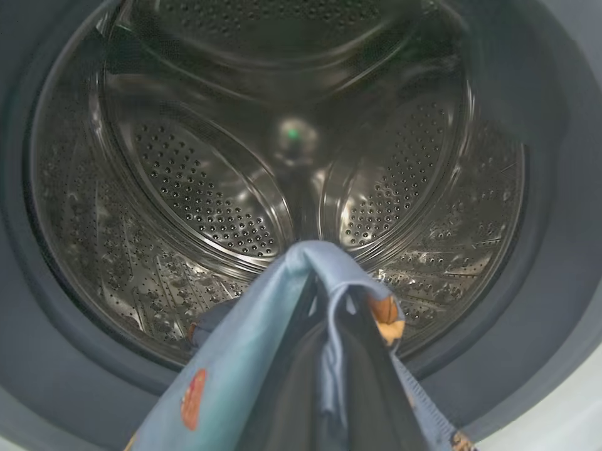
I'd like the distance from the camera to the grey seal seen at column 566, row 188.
12.3 cm

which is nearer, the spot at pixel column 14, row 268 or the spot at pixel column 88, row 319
the spot at pixel column 14, row 268

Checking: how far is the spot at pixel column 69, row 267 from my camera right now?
24.0 cm

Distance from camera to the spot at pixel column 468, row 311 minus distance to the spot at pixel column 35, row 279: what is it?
3.0 cm

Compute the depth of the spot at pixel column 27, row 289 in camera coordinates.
18.9 cm

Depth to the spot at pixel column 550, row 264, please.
14.9 cm

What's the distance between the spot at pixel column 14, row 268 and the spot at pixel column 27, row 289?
1.6 cm

